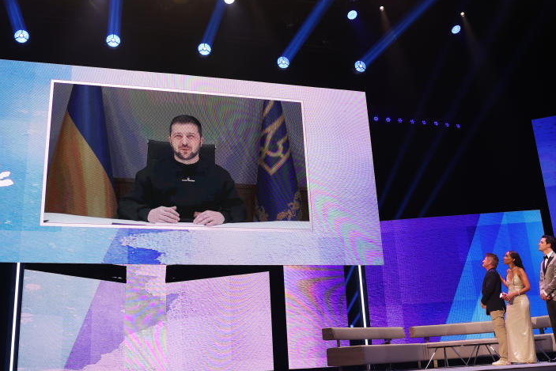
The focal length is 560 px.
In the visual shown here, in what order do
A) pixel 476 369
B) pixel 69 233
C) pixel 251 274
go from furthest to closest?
pixel 251 274
pixel 69 233
pixel 476 369

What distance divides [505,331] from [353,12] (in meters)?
4.74

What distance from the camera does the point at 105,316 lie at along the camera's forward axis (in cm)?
736

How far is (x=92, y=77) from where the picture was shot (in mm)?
7209

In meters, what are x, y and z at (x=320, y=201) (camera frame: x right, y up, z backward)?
(0.58, -0.21, -7.55)

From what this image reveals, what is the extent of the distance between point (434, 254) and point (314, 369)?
2895 mm

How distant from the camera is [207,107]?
24.7ft

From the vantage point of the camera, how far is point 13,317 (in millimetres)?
6796

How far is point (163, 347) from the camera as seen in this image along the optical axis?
750cm

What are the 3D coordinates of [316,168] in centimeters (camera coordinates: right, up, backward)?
(53, 24, -770)

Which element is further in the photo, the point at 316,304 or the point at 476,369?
the point at 316,304

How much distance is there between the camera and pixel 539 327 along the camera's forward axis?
8.19 m

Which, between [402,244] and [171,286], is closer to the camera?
[171,286]

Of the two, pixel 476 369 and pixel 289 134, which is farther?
pixel 289 134

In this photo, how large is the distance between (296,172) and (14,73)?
12.0ft

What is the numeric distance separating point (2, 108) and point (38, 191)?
1.08 m

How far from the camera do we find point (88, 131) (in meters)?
7.00

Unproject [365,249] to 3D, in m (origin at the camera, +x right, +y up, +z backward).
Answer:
(1.19, -0.87, -7.54)

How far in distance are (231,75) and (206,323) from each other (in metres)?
3.52

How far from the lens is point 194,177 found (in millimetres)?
7136

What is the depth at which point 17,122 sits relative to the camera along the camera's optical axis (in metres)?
6.78

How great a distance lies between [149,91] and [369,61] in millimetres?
3451

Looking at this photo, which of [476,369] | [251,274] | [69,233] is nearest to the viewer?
[476,369]
